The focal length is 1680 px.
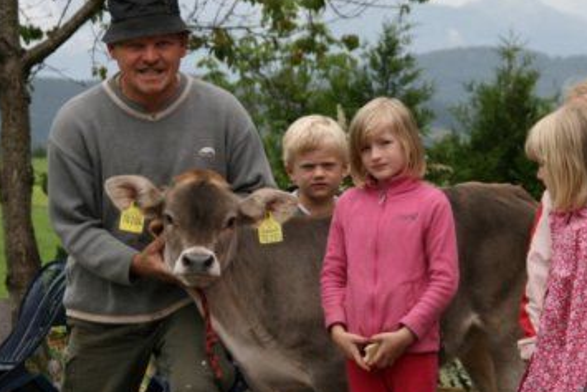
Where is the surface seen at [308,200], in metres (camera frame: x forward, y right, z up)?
(7.48, 0.07, -0.02)

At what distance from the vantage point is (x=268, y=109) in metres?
21.0

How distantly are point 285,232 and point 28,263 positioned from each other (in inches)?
317

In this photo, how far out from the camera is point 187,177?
21.4ft

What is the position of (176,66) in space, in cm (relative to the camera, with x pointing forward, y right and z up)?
(672, -46, 51)

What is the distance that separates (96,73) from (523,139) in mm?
4144

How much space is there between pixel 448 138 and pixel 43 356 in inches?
210

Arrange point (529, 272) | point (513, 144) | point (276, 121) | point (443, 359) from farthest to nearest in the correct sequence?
point (276, 121) > point (513, 144) > point (443, 359) > point (529, 272)

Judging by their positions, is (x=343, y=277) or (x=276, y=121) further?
(x=276, y=121)

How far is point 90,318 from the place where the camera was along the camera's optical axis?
21.9 ft

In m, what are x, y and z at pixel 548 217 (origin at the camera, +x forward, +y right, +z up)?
(6.25, 0.95, -0.08)

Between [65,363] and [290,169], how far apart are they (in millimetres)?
1394

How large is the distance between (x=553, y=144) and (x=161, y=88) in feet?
5.22

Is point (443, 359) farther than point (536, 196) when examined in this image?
No

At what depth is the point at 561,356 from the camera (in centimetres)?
595

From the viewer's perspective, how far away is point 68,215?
22.0 feet

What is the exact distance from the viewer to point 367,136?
21.6ft

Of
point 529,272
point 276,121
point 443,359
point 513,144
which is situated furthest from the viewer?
point 276,121

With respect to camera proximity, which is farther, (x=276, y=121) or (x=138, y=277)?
(x=276, y=121)

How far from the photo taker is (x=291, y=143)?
290 inches

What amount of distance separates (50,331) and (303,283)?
18.9 feet

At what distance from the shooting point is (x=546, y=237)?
20.5 feet

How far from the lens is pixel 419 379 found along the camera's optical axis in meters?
6.47
